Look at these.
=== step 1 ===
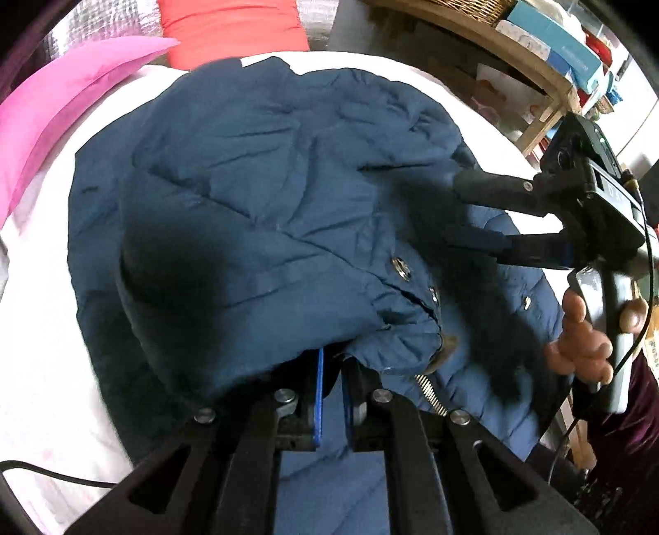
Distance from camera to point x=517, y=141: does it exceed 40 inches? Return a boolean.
false
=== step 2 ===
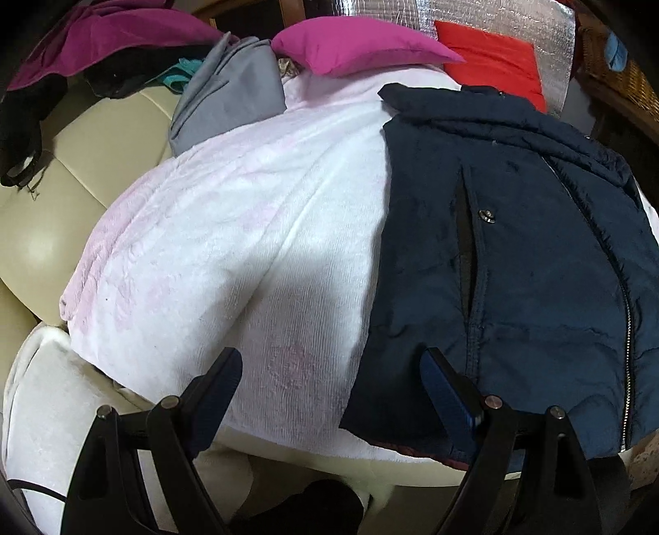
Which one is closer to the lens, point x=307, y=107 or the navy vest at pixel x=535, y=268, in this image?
the navy vest at pixel x=535, y=268
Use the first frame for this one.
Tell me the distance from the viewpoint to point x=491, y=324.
7.5 inches
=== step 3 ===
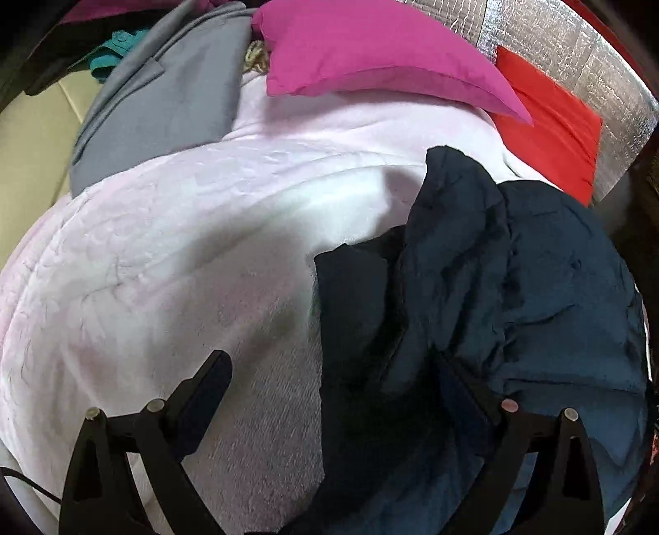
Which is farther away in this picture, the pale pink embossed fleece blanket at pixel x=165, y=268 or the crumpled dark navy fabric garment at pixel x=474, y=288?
the pale pink embossed fleece blanket
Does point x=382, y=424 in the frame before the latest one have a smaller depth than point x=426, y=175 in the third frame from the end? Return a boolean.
true
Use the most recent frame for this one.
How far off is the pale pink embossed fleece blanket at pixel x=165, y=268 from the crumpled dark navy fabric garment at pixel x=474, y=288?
8.0 inches
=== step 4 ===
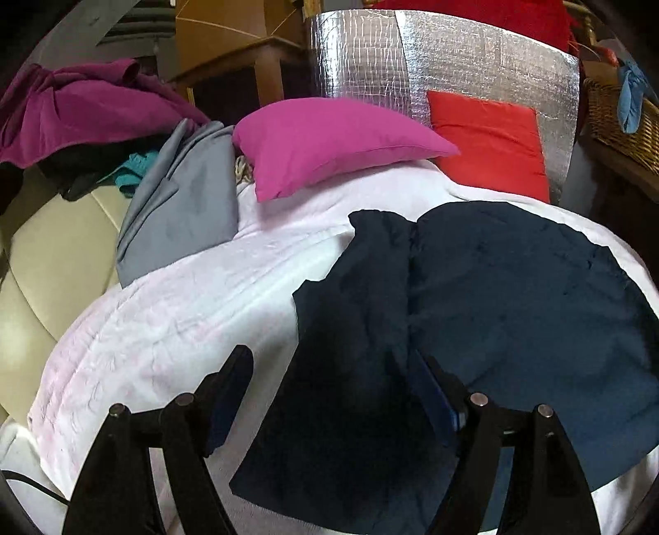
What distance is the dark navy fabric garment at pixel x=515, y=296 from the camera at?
6.6 inches
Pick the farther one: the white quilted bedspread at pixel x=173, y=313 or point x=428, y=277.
the white quilted bedspread at pixel x=173, y=313
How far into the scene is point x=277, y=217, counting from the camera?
18.3 inches
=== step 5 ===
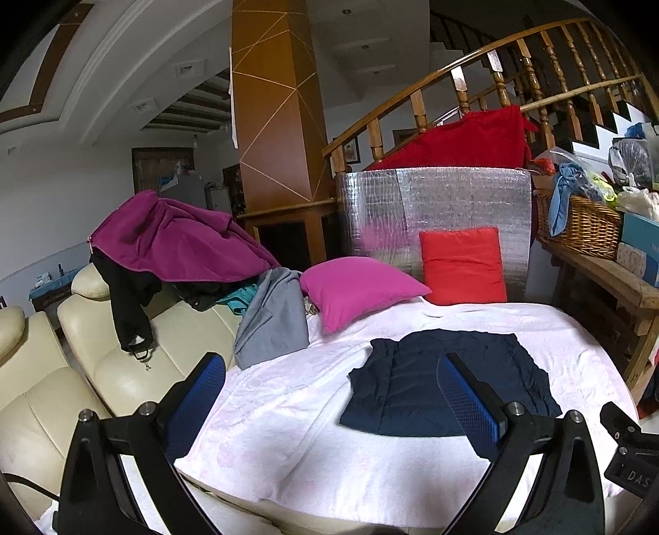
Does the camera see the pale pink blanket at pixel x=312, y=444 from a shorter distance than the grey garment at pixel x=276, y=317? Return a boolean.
true
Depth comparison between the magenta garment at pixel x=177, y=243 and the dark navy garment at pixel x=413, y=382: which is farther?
the magenta garment
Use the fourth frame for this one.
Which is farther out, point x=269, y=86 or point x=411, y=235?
point x=269, y=86
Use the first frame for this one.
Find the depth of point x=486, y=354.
7.3 inches
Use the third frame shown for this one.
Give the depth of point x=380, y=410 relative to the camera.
4.0 inches
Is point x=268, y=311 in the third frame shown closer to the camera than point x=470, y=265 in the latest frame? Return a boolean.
true
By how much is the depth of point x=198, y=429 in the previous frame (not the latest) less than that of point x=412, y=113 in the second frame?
9.1 inches
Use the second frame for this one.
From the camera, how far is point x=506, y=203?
6.9 inches
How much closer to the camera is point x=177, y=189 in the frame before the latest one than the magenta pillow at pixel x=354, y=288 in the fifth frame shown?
16.5 inches
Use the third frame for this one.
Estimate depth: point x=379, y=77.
8.0 inches
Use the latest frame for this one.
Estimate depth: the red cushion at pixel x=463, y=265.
40.1 inches
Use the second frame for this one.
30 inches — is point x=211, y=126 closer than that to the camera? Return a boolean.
true
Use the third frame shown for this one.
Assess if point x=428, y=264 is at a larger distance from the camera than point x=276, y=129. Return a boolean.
false
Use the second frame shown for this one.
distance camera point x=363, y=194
9.0 inches
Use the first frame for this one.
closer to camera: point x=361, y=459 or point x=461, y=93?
point x=361, y=459
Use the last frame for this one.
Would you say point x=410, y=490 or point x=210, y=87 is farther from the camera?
point x=210, y=87
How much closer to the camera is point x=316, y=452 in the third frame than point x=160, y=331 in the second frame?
2.9 inches
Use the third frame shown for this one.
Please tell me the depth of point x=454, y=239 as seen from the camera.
5.2 inches
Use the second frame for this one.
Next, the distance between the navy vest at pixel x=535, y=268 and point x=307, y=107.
21.2 inches
